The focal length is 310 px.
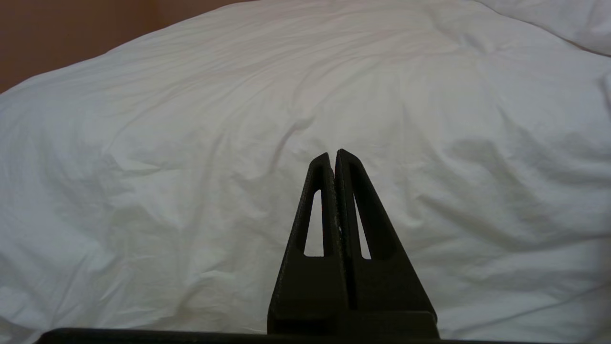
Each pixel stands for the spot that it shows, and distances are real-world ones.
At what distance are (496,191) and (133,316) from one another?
595 mm

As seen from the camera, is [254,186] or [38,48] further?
[38,48]

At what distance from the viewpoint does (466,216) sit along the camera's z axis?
0.433 metres

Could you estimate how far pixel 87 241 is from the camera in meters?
0.493

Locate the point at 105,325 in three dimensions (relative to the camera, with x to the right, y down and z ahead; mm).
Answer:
(-342, 253, 524)

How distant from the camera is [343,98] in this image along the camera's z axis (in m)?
0.471

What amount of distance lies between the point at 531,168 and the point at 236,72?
50.4cm

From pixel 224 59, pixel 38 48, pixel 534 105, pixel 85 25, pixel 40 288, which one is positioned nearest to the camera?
pixel 534 105

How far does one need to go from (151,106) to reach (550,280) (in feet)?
2.242

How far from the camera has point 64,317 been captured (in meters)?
0.499

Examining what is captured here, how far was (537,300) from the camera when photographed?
46.6 centimetres

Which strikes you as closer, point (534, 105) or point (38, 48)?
point (534, 105)

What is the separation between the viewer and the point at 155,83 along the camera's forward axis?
0.611 metres

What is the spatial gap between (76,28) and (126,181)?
5.920ft

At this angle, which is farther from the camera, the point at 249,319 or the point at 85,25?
the point at 85,25

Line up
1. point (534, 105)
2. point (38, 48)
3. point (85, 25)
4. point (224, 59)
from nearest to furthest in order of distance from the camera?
point (534, 105)
point (224, 59)
point (38, 48)
point (85, 25)

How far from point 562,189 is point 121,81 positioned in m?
0.777

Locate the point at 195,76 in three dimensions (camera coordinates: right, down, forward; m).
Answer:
(-0.222, -0.200, 0.622)

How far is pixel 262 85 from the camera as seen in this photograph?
51.8 cm

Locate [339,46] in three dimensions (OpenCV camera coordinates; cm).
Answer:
(7.2, -28.1, 67.2)

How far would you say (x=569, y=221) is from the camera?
41.4 cm

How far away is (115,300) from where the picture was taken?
0.509m

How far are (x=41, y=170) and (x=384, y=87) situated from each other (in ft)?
1.830
